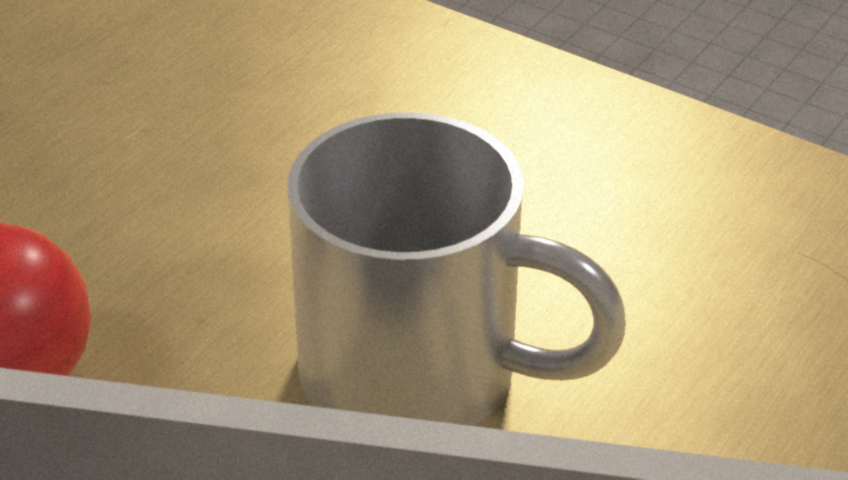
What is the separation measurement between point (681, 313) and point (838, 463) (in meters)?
0.079

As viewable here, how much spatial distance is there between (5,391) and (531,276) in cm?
21.0

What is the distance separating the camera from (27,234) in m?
0.524

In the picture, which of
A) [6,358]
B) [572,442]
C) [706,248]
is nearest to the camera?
[572,442]

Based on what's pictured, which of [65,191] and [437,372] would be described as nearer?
[437,372]

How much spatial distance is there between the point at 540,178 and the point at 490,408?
0.123m

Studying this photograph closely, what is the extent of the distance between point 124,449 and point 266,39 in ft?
0.956

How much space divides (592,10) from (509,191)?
5.327 ft

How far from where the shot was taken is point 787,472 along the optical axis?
420 mm

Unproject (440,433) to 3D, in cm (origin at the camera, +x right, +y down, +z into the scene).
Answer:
(0.4, 4.9, 42.9)

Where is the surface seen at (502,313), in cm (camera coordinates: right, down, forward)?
(2.4, 2.2, 51.3)

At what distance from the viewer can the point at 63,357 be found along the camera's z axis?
0.518 metres

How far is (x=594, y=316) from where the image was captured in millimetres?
501

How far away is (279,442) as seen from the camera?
0.431 meters

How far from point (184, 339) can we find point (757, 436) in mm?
190

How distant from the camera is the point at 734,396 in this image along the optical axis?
54.4 cm

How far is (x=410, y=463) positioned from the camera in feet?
1.404

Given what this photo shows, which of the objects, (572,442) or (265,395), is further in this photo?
(265,395)

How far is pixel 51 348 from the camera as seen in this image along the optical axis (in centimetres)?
51.2

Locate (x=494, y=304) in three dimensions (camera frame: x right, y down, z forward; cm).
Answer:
(2.1, 1.9, 50.6)

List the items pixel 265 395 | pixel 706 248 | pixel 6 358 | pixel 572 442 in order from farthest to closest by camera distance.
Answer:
1. pixel 706 248
2. pixel 265 395
3. pixel 6 358
4. pixel 572 442

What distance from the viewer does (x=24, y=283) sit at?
507 mm

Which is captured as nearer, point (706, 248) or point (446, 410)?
point (446, 410)
